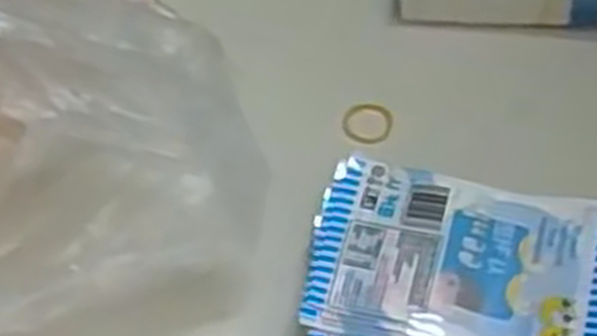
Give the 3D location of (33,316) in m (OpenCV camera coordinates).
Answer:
(-0.096, 0.054, 0.396)

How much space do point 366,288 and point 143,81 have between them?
12.2 cm

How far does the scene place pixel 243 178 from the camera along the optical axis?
1.303 feet

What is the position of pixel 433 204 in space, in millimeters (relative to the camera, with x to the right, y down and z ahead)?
(52, 14, 423)

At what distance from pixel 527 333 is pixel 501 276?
0.025 metres

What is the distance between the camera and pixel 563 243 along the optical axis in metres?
0.410

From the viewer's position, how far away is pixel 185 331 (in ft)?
1.353

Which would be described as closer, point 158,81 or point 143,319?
point 158,81

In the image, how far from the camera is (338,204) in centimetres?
42.7

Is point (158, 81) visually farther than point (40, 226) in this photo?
No

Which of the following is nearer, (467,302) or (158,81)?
(158,81)

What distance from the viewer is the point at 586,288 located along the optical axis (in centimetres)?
39.7

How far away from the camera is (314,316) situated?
40.3 cm

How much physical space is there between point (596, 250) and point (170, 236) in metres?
0.156

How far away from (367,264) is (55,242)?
0.116 m

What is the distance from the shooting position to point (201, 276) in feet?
1.338

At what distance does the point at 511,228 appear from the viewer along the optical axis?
1.373 feet

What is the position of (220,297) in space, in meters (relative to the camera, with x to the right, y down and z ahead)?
(-0.029, 0.048, 0.414)

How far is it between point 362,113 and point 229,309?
0.110 m

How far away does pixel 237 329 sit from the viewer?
417mm

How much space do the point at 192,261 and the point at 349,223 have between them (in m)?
0.062
